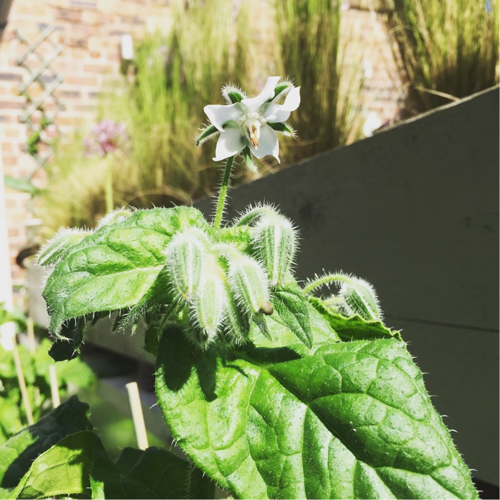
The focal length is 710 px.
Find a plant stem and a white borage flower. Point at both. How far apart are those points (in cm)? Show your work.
Plant stem: pixel (223, 194), depth: about 18.4 cm
White borage flower: pixel (251, 121), depth: about 19.0 cm
Difference across the image: about 2.1 cm
Depth difference = 19.0 - 18.4 = 0.6 cm
Straight-line distance = sqrt(difference across the image^2 + depth difference^2) = sqrt(2.1^2 + 0.6^2) = 2.2 cm
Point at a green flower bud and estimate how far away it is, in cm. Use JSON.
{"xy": [210, 300], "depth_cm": 16.1}
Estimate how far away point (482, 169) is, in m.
0.258
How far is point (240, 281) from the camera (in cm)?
16.2
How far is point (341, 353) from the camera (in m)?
0.162
